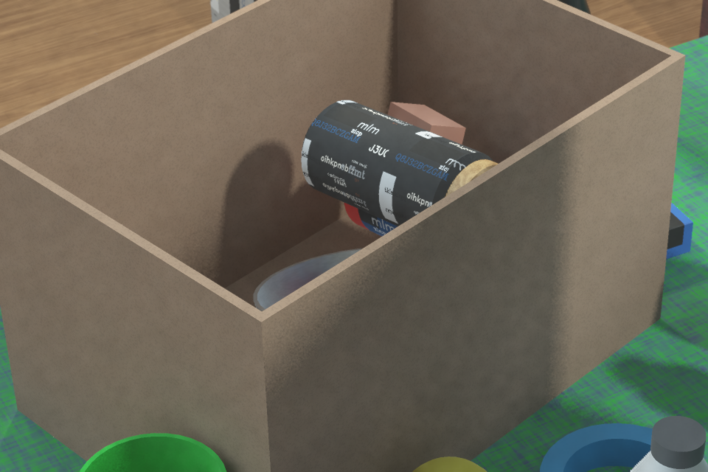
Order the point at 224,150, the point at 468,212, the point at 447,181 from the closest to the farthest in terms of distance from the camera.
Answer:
the point at 468,212
the point at 447,181
the point at 224,150

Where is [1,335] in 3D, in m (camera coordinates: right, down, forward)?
(-0.254, 0.072, 1.378)

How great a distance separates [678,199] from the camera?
1.498 meters

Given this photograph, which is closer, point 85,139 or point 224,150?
point 85,139

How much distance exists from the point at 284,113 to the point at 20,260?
0.257 metres

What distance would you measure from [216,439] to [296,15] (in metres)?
0.353

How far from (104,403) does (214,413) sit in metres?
0.124

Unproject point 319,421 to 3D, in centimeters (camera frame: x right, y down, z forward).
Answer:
(-2.0, 10.8, 111.4)

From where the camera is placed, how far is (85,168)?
1254mm

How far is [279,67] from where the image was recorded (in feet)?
4.445

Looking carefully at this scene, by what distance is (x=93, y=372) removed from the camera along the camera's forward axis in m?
1.205

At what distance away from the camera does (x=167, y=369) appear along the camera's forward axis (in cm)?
113.3

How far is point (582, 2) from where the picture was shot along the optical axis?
1.525 metres

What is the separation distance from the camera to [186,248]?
1.363m

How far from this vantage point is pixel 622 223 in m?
1.279

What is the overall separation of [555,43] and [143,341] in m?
0.376

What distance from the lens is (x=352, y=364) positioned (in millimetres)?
1114

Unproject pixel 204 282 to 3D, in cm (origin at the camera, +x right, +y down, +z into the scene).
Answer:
(-8.3, 2.6, 106.3)

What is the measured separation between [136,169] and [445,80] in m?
0.262

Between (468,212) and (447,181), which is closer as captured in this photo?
(468,212)

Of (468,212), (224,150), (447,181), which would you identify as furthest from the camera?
(224,150)

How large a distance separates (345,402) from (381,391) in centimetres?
3.2
